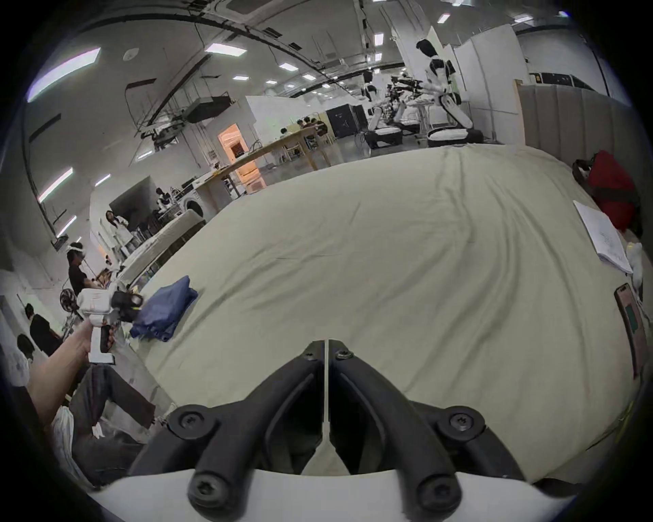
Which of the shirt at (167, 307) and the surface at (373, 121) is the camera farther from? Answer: It's the surface at (373, 121).
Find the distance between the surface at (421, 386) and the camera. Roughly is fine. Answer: Roughly 149 millimetres.
